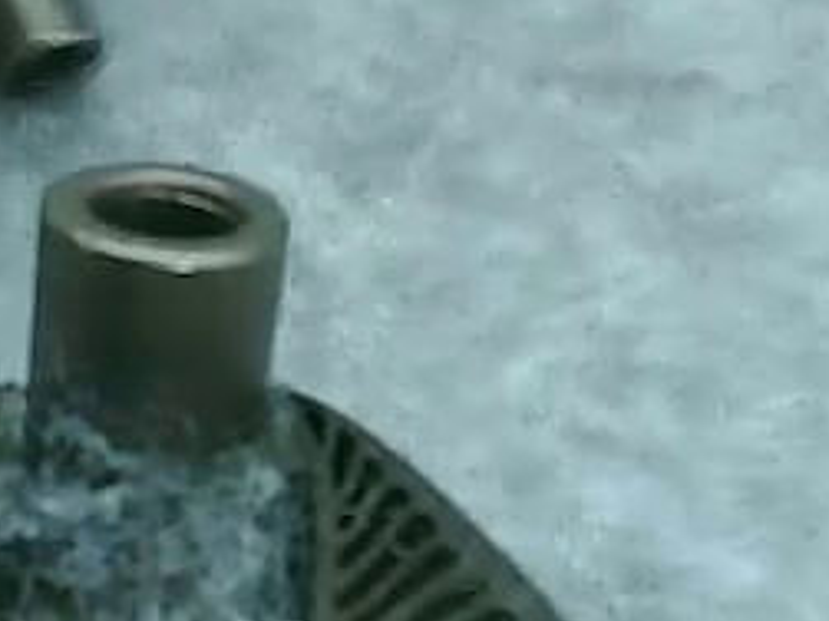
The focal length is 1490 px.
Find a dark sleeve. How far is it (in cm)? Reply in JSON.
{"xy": [163, 292], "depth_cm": 10.2}
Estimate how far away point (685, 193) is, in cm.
20.5
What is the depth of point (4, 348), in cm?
21.0
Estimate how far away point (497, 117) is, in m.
0.21
